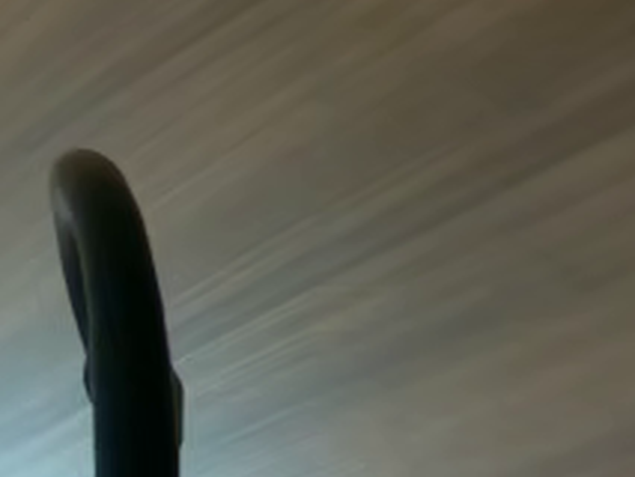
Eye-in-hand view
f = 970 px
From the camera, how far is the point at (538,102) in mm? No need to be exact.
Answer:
369 mm
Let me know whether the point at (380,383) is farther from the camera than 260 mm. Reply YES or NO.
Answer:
YES
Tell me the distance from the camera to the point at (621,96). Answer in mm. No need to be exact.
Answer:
358 mm
